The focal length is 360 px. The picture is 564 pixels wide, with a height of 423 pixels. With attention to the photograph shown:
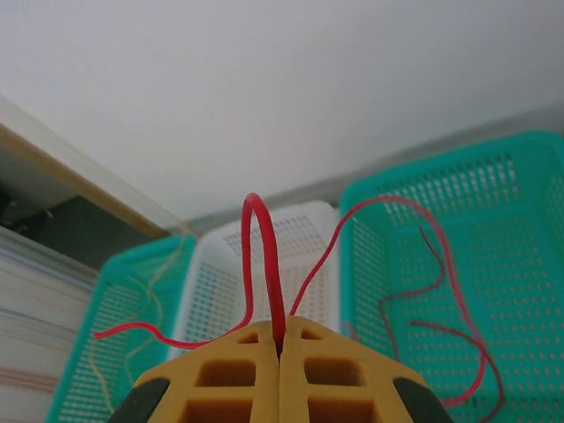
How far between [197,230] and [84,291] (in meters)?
0.355

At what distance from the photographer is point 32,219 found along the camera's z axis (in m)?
3.646

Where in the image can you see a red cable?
(270, 257)

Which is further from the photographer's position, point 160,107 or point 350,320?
point 160,107

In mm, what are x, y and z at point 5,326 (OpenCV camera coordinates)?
(-584, 243, 749)

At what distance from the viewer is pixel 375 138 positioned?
55.9cm

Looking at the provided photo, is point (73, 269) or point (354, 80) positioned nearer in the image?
point (354, 80)

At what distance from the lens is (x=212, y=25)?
42.3 cm

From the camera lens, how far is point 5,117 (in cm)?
58.6

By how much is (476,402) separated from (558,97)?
1.316 feet

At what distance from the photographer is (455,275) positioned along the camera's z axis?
467 millimetres

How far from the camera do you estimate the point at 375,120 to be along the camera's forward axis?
528 millimetres

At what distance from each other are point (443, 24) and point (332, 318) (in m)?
0.359

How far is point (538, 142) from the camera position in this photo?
0.395 m

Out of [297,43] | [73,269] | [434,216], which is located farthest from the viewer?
[73,269]

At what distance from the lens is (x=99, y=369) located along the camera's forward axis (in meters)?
0.667

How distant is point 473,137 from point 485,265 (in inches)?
8.08

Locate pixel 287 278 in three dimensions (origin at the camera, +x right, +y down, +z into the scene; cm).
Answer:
(0.9, 11.2, 60.5)
